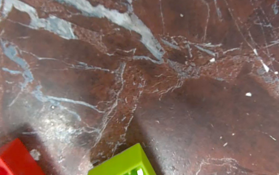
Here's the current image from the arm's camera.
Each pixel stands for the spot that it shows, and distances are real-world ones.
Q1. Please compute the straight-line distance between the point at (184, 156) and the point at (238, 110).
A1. 0.042 m

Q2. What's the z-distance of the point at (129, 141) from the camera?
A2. 0.130 m

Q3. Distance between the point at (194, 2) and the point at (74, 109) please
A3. 0.082 m

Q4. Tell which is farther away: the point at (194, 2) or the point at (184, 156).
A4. the point at (184, 156)

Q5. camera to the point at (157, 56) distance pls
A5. 0.120 m

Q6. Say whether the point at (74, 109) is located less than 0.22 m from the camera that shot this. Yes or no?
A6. yes

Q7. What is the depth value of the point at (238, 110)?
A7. 0.130 m

